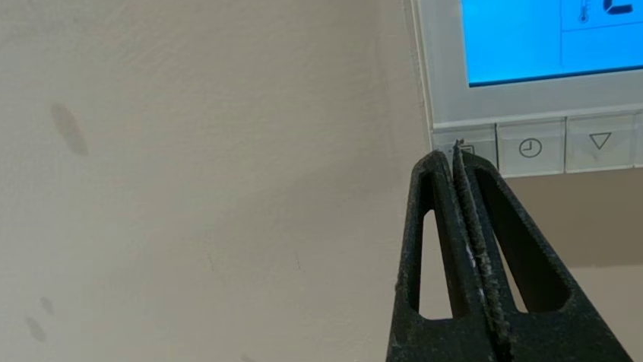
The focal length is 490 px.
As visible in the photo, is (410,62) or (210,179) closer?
(410,62)

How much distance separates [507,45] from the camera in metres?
0.100

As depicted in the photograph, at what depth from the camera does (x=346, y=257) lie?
0.511ft

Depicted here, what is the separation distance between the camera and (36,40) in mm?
146

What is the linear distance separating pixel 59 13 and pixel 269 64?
5.8cm

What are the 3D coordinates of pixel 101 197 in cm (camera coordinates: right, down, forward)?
(-7.0, 0.6, 16.8)

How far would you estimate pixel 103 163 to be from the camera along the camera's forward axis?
162 mm

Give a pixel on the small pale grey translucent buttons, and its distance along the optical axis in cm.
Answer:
[620, 138], 10.3 cm

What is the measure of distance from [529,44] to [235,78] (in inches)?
2.99

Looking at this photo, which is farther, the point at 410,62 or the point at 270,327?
the point at 270,327

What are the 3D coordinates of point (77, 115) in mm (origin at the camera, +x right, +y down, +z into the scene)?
(-71, -19, 155)

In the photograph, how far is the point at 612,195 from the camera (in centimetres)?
12.2

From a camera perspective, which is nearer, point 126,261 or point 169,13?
point 169,13

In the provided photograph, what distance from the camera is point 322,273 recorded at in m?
0.161

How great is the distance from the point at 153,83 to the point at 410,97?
0.072 m

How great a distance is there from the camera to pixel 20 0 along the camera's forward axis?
14.2 cm

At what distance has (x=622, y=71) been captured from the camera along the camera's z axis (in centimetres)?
9.6
